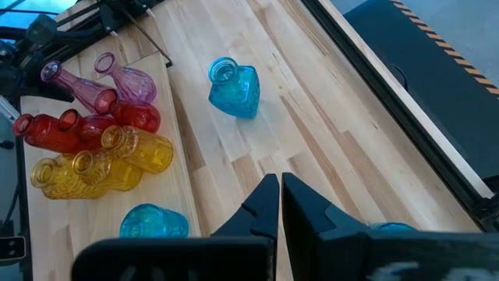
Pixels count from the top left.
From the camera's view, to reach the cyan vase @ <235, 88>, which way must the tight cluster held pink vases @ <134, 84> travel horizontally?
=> Right.
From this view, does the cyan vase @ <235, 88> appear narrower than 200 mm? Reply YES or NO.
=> YES.
